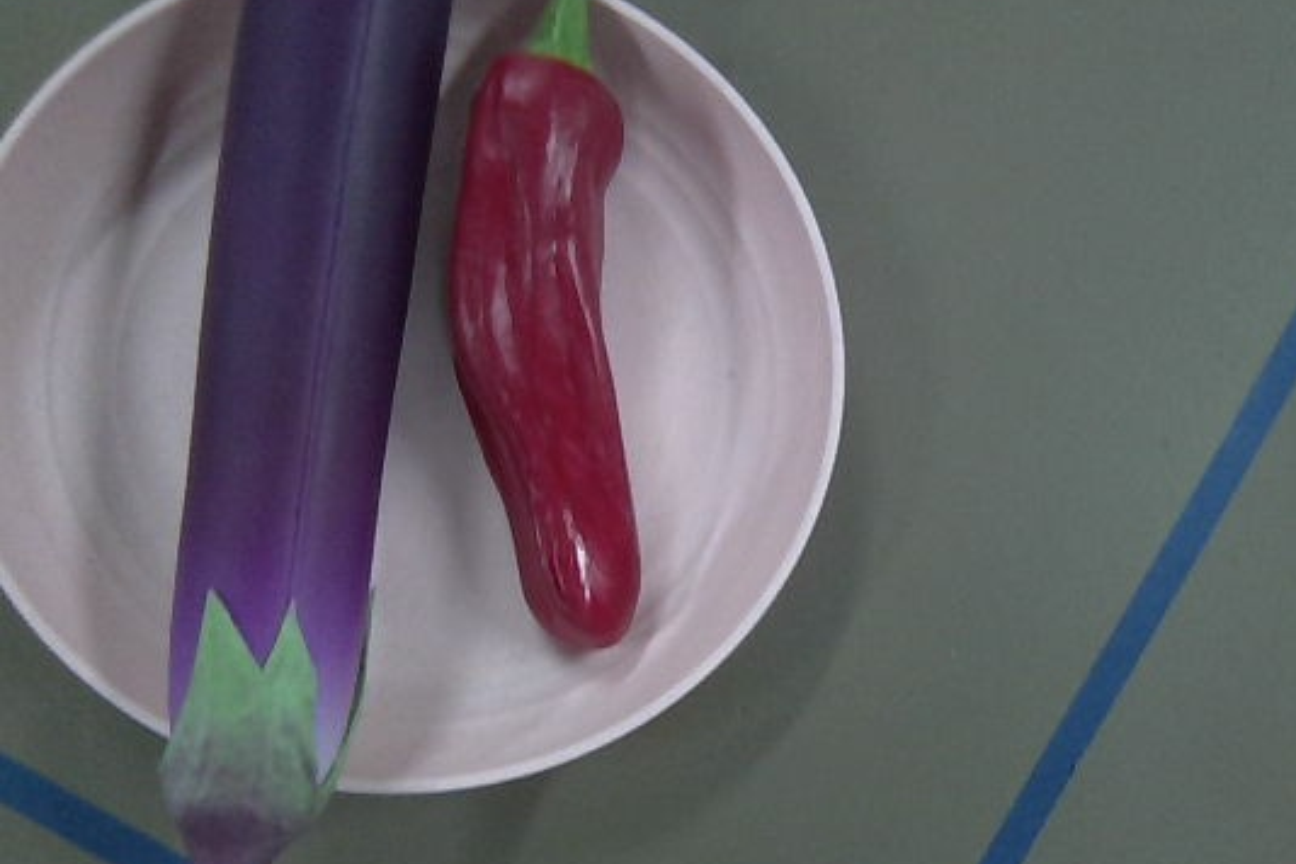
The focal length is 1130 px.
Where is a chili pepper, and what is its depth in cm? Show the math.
Location: (547, 127)
Endpoints: (530, 39), (553, 635)
Size in the image = sqrt((553 - 530)^2 + (635 - 39)^2) = 596 px
Real size ≈ 13.5 cm
Depth = focal length * real size / size in the image = 1130 * 13.5 / 596 = 25.6 cm
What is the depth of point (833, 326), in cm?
26.9
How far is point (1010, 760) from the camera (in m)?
0.297
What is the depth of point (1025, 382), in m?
0.303
